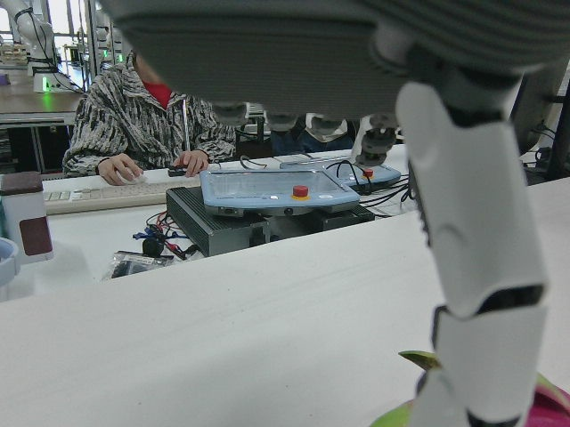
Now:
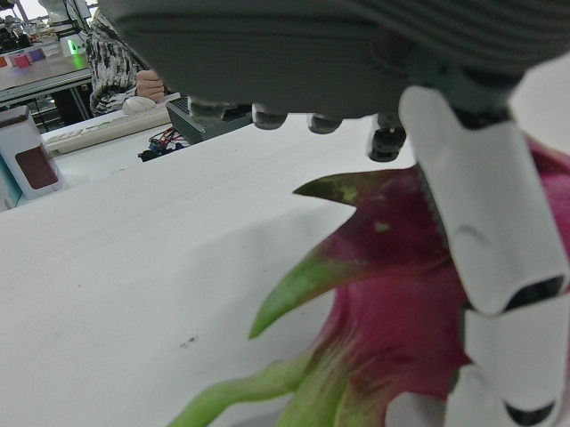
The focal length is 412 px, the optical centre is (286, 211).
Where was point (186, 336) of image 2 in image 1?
out of view
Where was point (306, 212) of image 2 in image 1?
[333, 357]
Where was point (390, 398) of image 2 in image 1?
out of view
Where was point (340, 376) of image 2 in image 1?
out of view
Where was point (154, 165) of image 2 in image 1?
[180, 272]
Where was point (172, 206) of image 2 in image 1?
[209, 326]
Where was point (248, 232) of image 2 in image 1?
[286, 370]
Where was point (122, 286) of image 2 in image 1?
[182, 411]
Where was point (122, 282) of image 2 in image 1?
[181, 406]
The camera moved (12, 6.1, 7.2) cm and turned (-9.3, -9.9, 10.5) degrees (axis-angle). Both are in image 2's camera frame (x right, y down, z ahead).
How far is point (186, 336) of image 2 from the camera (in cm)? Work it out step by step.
Same point in image 1: out of view, so can't triangulate
Depth: about 24.4 cm
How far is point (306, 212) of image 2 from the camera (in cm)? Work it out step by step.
Same point in image 1: (333, 357)
Lens distortion: small
With the camera's turn undone = (333, 357) rotated by (9.3, 9.9, -10.5) degrees = (424, 272)
Shift in x = 424 - 306 = 118 px
Pixels from centre = 424 - 286 = 138 px
Depth = (focal length * move right - pixels from centre * move ahead) / shift = (412 * 12 - 138 * 7.2) / 118 = (4944 - 993.6) / 118 = 3950.4 / 118 = 33.5 cm
